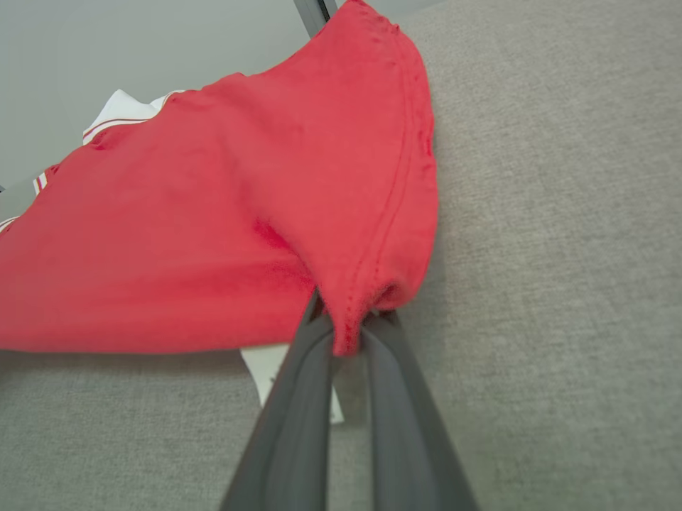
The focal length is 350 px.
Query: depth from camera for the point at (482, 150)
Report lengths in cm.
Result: 16.7 centimetres
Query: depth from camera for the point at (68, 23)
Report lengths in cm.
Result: 60.9 centimetres
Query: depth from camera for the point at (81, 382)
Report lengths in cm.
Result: 18.5 centimetres
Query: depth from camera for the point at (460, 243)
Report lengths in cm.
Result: 14.3 centimetres
